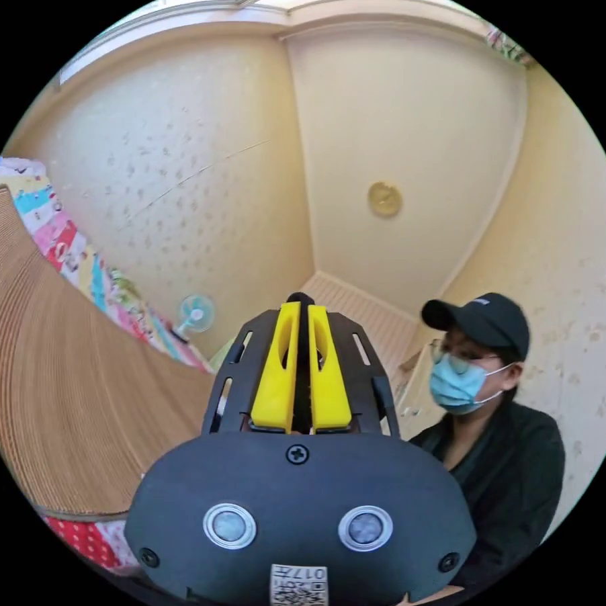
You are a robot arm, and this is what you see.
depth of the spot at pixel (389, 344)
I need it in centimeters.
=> ~338.8 centimeters
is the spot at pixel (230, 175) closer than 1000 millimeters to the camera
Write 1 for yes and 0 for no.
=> 0
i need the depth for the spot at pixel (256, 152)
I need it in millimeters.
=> ~1751 millimeters
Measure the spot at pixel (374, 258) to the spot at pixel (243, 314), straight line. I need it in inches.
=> ~93.0 inches
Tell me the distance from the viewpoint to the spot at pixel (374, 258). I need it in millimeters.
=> ~3021 millimeters
